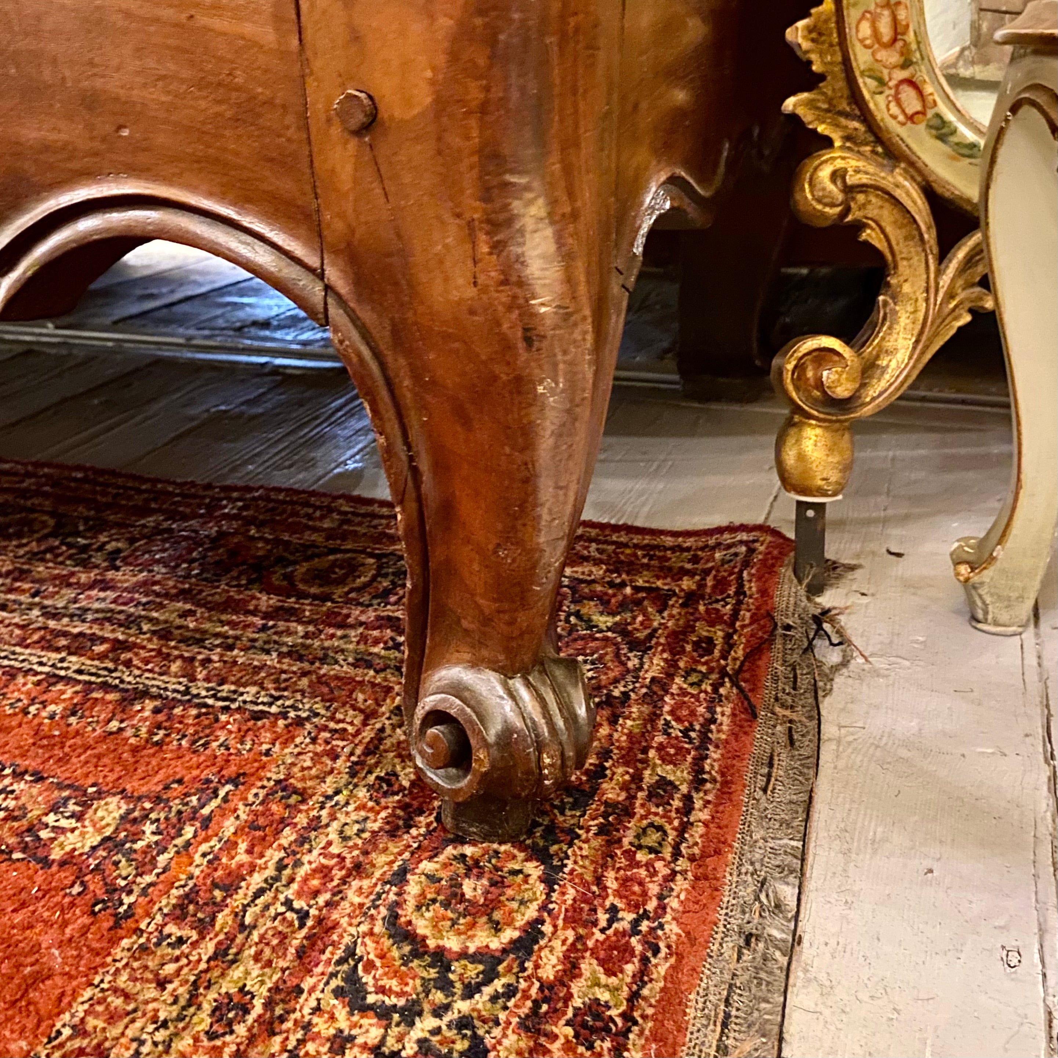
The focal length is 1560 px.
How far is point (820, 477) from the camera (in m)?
0.882
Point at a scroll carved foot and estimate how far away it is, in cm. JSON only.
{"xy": [500, 742], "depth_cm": 65.5}
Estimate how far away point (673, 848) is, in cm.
69.8
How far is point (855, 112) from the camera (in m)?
0.833
